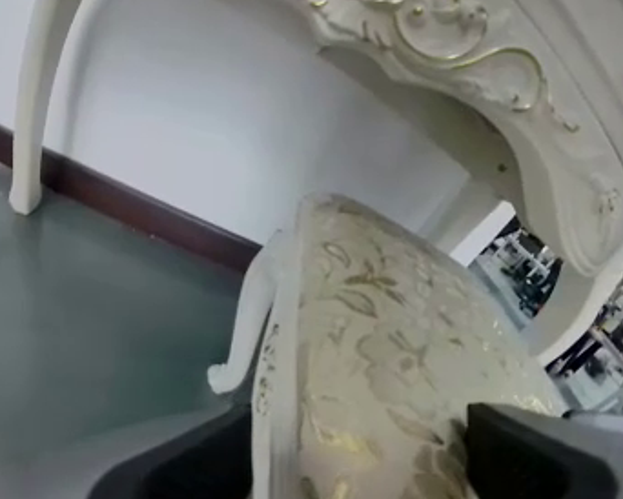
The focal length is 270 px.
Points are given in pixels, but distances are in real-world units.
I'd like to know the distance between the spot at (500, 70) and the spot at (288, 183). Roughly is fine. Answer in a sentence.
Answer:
The distance is about 53 centimetres.
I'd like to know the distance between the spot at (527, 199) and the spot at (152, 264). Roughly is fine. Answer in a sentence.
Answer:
The distance is about 73 centimetres.
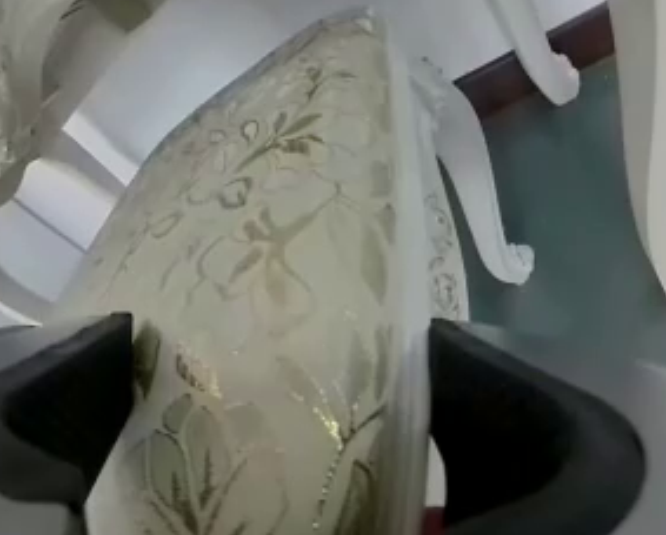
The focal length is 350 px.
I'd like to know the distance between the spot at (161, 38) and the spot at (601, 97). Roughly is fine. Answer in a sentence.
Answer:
The distance is about 80 centimetres.
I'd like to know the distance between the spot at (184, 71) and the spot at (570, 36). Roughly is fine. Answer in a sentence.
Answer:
The distance is about 73 centimetres.
